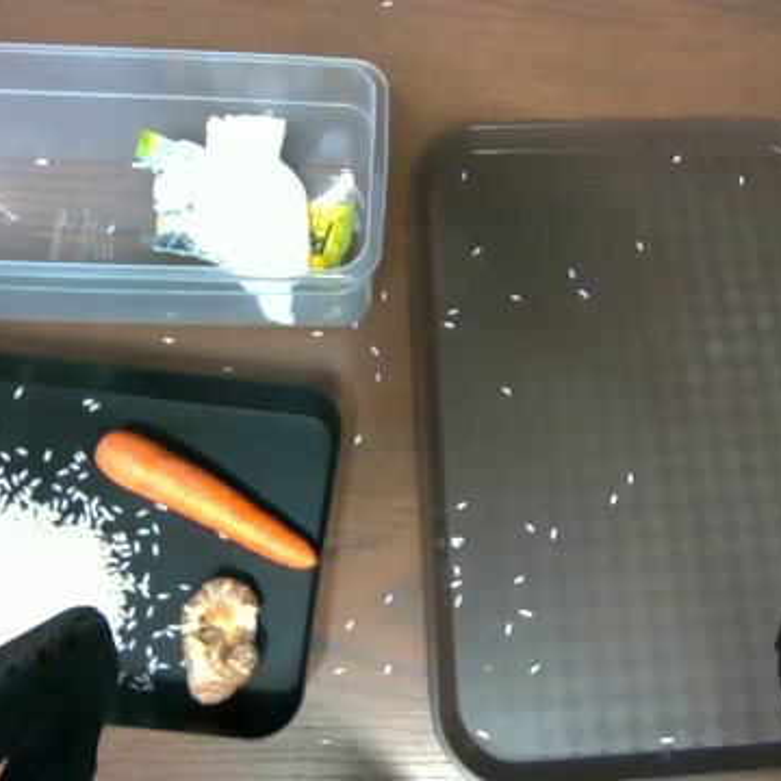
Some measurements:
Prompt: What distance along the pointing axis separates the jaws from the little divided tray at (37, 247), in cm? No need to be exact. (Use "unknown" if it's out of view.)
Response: unknown

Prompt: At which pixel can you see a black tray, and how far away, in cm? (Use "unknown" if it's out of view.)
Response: (293, 630), 40 centimetres

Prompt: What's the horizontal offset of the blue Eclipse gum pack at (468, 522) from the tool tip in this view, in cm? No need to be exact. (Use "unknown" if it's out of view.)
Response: unknown

